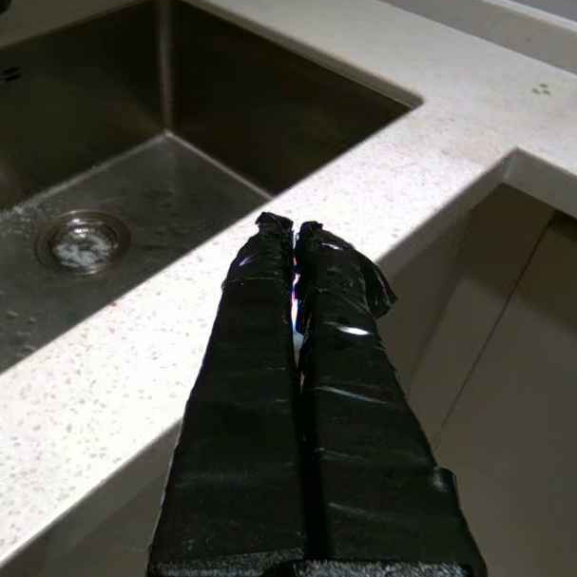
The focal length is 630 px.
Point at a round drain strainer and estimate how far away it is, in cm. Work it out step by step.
Pixel: (86, 238)
Endpoints: (38, 241), (129, 241)
Apparent size = 129 − 38 = 91 px
Physical size ≈ 11.1 cm
Distance from the camera = focal length × physical size / apparent size = 630 × 11.1 / 91 = 76.8 cm
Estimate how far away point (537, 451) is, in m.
0.76
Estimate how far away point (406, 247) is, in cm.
48.3
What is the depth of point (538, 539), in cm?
84.8
